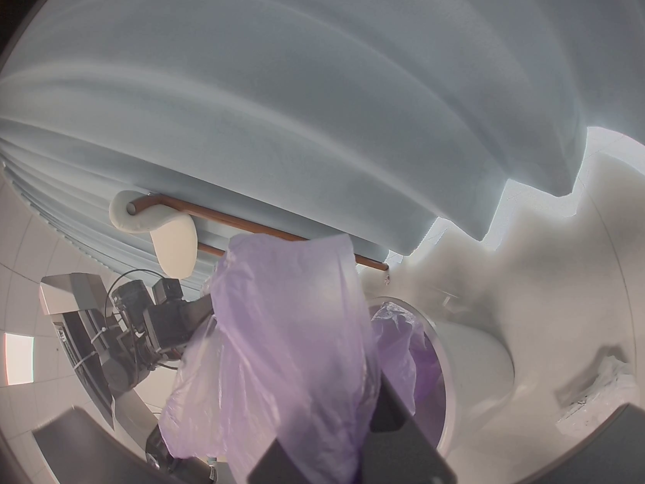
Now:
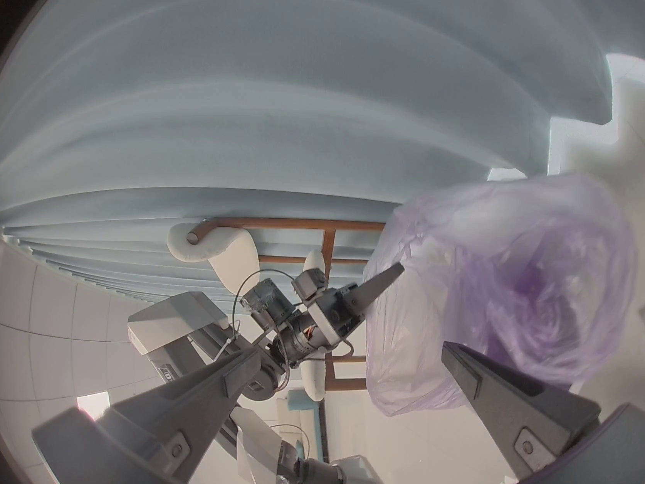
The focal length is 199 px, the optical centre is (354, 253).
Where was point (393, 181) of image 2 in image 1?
[331, 206]
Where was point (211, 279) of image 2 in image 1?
[147, 251]
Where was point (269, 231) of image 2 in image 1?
[212, 222]
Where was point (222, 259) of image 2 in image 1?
[162, 236]
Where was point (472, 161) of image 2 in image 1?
[418, 204]
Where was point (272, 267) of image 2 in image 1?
[210, 257]
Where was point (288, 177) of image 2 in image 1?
[228, 176]
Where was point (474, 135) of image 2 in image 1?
[405, 179]
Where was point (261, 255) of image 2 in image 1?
[201, 243]
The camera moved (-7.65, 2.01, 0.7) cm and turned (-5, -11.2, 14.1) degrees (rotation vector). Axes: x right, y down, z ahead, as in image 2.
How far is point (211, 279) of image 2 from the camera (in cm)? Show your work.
Match in image 1: (147, 251)
Lens distortion: too large to triangulate
Depth by eye ≈ 81.3 cm
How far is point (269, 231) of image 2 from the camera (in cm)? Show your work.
Match in image 1: (212, 222)
Lens distortion: too large to triangulate
Depth by eye ≈ 61.9 cm
